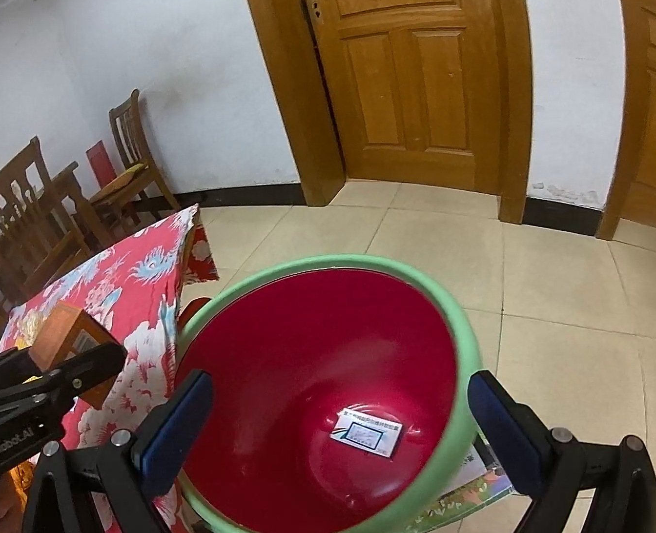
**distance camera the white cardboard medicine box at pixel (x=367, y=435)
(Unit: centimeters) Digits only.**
34.9

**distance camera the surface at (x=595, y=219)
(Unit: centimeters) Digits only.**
82.2

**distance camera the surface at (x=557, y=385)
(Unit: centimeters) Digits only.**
55.8

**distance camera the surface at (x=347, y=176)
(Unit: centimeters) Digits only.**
157.4

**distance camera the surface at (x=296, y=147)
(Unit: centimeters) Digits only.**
126.7

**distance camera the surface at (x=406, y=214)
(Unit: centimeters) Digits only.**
123.7

